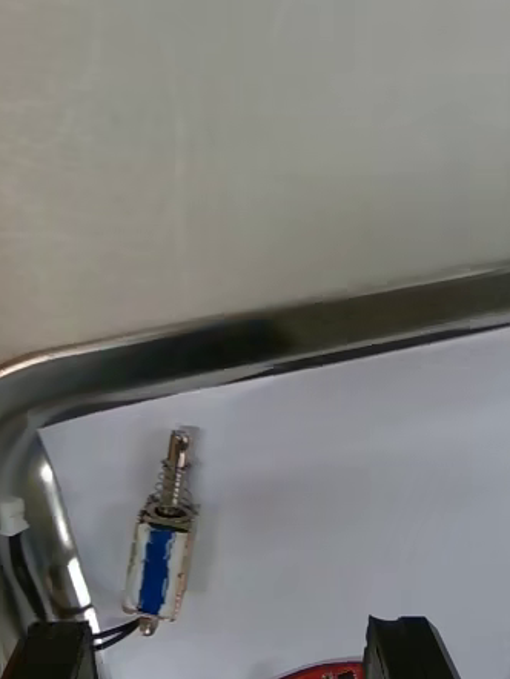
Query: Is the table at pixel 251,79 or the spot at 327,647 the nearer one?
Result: the table at pixel 251,79
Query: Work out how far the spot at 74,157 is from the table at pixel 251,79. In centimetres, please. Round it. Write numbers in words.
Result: five centimetres
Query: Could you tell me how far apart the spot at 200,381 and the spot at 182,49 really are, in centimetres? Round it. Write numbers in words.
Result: eight centimetres
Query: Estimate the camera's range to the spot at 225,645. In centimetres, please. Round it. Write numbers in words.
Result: eighteen centimetres
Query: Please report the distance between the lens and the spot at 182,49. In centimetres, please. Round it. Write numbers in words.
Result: fifteen centimetres
